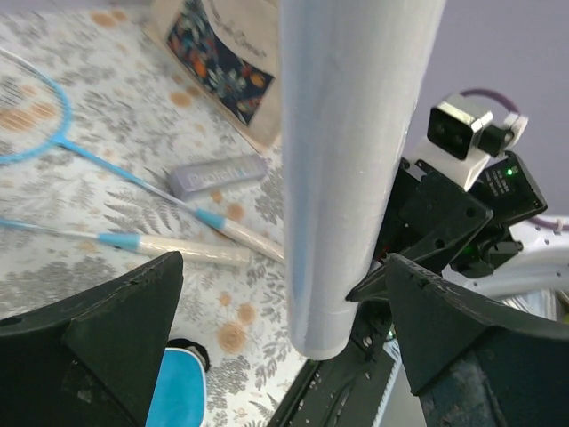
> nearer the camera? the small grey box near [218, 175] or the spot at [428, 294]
Of the small grey box near [218, 175] and the spot at [428, 294], the shallower in depth is the spot at [428, 294].
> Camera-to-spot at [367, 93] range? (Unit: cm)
The spot at [367, 93] is at a depth of 14.0 centimetres.
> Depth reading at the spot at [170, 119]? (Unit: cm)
The image puts the spot at [170, 119] at a depth of 60.2 centimetres.
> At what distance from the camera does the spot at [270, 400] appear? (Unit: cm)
The spot at [270, 400] sits 46.0 centimetres from the camera.
